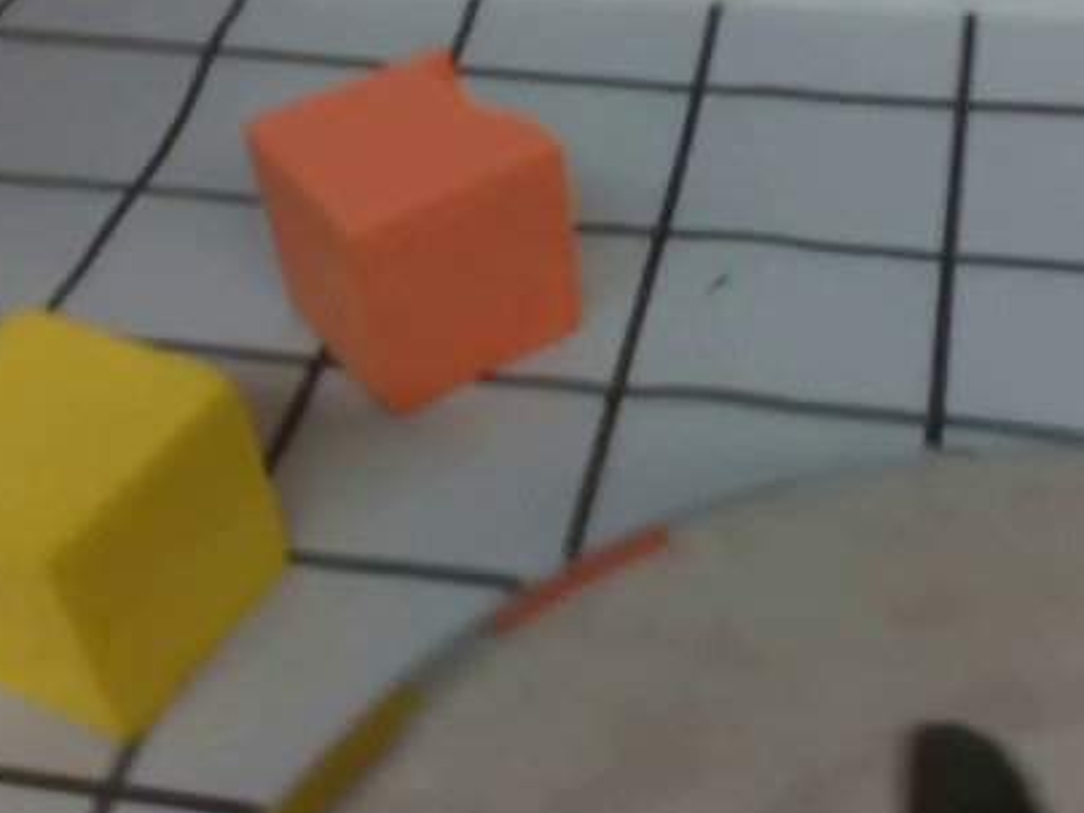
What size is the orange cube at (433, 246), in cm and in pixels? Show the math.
Actual size ≈ 4.9 cm
Edges: (368, 76), (482, 372)
Apparent size = √((482 - 368)² + (372 - 76)²) = 317 px
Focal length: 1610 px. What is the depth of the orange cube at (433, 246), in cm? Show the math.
Distance = focal length · actual size / apparent size = 1610 · 4.9 / 317 = 24.9 cm
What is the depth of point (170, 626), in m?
0.207
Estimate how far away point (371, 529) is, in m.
0.233
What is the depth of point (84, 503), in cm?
18.9
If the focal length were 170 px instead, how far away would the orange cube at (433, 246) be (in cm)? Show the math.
Distance = focal length · actual size / apparent size = 170 · 4.9 / 317 = 2.6 cm
